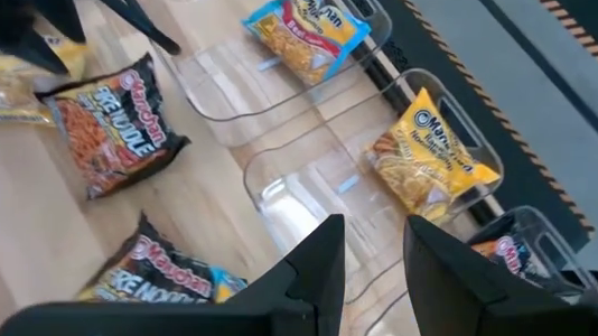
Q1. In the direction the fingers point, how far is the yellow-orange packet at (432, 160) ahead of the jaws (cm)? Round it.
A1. Approx. 31 cm

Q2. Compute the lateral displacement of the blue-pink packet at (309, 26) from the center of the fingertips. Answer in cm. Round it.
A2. Left 6 cm

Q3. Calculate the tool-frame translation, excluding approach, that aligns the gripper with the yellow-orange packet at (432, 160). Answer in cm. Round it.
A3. Right 10 cm and down 8 cm

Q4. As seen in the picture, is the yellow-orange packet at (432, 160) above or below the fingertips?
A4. Above

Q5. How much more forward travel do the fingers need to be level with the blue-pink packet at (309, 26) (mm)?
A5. Approx. 408 mm

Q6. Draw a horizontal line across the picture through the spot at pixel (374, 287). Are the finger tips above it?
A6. Yes

